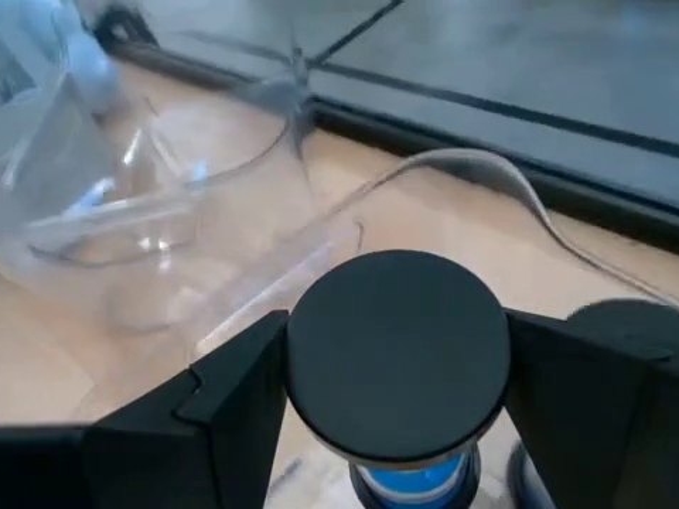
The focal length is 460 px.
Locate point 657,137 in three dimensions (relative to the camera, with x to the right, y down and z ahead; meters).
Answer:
(1.059, -0.389, 1.500)

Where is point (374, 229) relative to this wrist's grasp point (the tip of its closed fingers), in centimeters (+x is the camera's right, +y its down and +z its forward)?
(0.9, -3.4, 18.8)

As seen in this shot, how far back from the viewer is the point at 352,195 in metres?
0.322

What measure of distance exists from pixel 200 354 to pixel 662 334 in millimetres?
218

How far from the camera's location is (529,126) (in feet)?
5.354

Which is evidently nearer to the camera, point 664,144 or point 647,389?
point 647,389

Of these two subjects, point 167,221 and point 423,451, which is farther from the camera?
point 167,221

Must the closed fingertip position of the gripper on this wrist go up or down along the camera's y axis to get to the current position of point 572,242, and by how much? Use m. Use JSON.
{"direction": "up", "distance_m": 0.025}

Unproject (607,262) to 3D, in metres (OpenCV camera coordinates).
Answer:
(0.148, 0.004, 0.249)

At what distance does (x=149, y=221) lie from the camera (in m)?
0.205

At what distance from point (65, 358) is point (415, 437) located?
10.34 inches

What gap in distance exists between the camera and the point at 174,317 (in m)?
0.279

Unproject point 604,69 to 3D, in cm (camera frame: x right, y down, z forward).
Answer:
(105.5, -73.4, 179.5)

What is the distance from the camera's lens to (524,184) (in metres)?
0.279

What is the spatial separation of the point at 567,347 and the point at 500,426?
145mm

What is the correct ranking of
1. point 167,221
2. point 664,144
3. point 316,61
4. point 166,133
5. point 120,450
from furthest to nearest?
point 316,61 → point 664,144 → point 166,133 → point 167,221 → point 120,450

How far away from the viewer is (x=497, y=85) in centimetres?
185.1

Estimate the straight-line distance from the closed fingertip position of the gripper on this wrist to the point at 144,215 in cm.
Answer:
13.4

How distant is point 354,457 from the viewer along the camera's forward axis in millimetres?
82

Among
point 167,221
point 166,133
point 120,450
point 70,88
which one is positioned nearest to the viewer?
point 120,450

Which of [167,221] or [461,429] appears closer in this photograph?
[461,429]

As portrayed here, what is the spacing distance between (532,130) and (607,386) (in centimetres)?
174.0

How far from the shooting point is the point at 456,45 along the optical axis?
213.3cm

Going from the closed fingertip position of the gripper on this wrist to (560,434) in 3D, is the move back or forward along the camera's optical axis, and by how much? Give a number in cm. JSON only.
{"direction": "back", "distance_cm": 3.1}

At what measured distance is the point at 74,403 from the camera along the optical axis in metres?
0.253

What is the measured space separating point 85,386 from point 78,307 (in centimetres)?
6.2

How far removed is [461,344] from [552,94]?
1.949 meters
